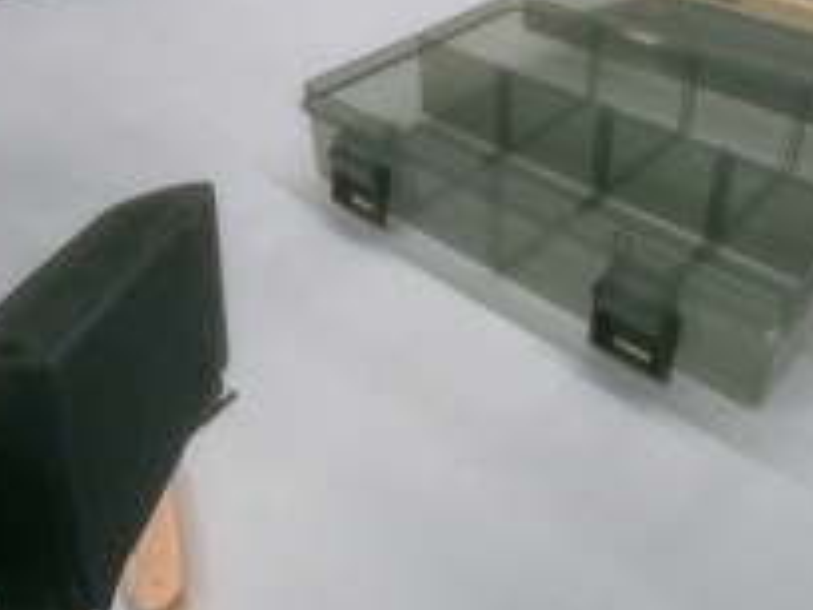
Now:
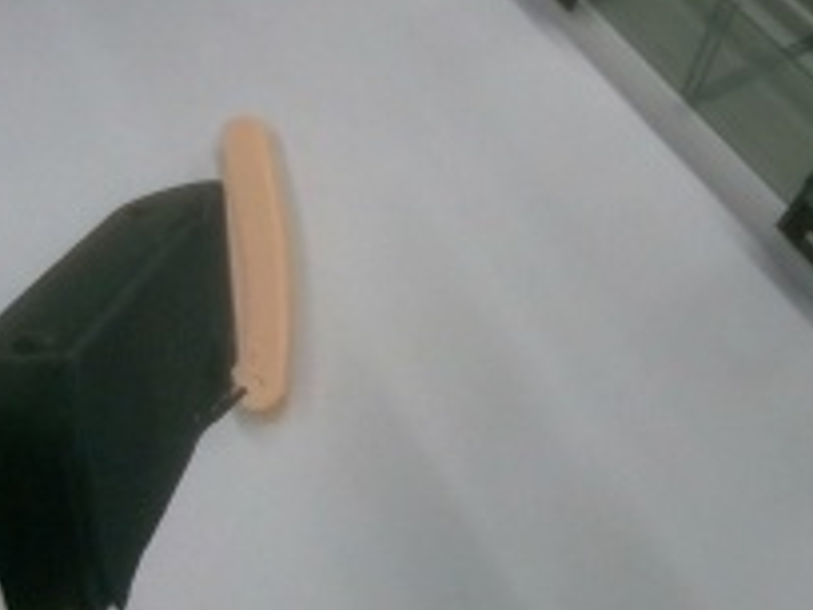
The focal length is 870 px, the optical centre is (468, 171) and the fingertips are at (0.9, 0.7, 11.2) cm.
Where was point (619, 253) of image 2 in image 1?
[465, 399]
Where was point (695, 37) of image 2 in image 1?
[484, 216]
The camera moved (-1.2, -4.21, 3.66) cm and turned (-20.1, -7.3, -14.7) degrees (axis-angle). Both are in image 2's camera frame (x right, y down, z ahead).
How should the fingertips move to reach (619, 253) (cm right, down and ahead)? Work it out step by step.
Match in image 1: (465, 399)
Lens distortion: small
Corrected for the turn = (465, 399) rotated by (20.1, 7.3, 14.7) degrees = (557, 98)
Parallax in y = 98 - 253 = -155 px
Pixels from centre = 98 - 171 = -73 px
Depth = (focal length × move down - pixels from centre × move ahead) / parallax = (870 × (-4.21) - (-73) × 3.66) / (-155) = (-3662.7 - (-267.18)) / (-155) = -3395.52 / (-155) = 21.9 cm
Right of the camera = (x - centre x) × depth / focal length = (619 - 468) × 21.9 / 870 = 3.8 cm
Down from the camera = (y - centre y) × depth / focal length = (253 - 171) × 21.9 / 870 = 2.1 cm
Offset = (right, down, depth) - fingertips = (3.8, 2.1, 21.9) - (0.9, 0.7, 11.2) = (2.9, 1.4, 10.7) cm
If I closed now, would that point be between the fingertips? no
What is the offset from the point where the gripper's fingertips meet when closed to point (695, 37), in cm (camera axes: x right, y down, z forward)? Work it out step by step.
Match in image 1: (484, 216)
Lens distortion: small
Corrected for the turn = (484, 216) rotated by (20.1, 7.3, 14.7) degrees = (627, -78)
Parallax in y = -78 - 37 = -115 px
Pixels from centre = -78 - 171 = -249 px
Depth = (focal length × move down - pixels from centre × move ahead) / parallax = (870 × (-4.21) - (-249) × 3.66) / (-115) = (-3662.7 - (-911.34)) / (-115) = -2751.36 / (-115) = 23.9 cm
Right of the camera = (x - centre x) × depth / focal length = (695 - 468) × 23.9 / 870 = 6.2 cm
Down from the camera = (y - centre y) × depth / focal length = (37 - 171) × 23.9 / 870 = -3.7 cm
Offset = (right, down, depth) - fingertips = (6.2, -3.7, 23.9) - (0.9, 0.7, 11.2) = (5.3, -4.4, 12.7) cm
If I closed now, would that point be between the fingertips? no
